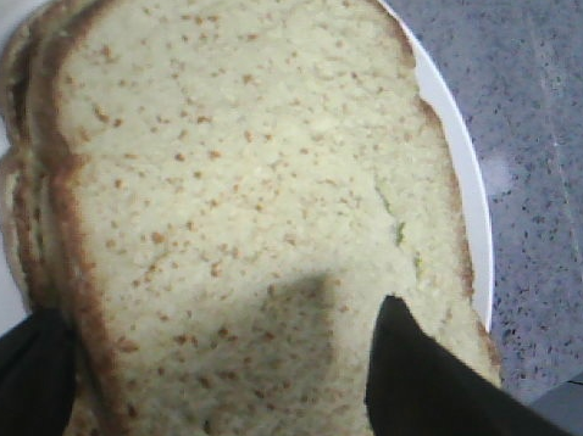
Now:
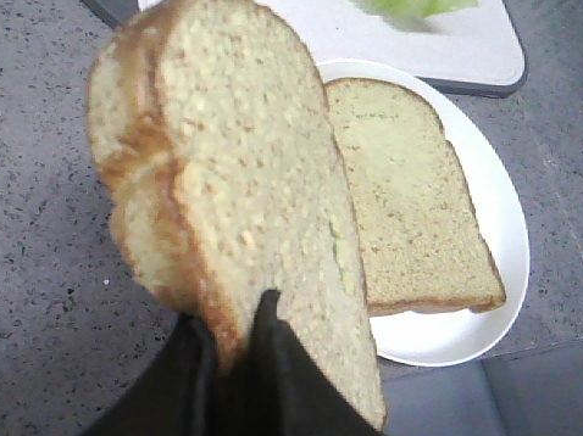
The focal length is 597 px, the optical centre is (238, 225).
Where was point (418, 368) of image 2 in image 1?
out of view
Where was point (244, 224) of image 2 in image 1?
moved
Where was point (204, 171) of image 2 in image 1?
moved
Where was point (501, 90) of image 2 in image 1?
out of view
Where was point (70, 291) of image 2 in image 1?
out of view
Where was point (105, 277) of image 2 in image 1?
out of view
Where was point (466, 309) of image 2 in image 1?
out of view
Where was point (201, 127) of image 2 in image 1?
moved
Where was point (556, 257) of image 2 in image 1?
[538, 263]
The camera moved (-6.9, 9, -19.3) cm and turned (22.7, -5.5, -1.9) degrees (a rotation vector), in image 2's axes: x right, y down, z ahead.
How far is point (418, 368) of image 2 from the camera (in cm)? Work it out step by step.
Same point in image 1: out of view, so can't triangulate
Depth ≈ 30.8 cm
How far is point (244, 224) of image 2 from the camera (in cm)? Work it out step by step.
Same point in image 1: it moved, so can't triangulate
Depth ≈ 12.4 cm
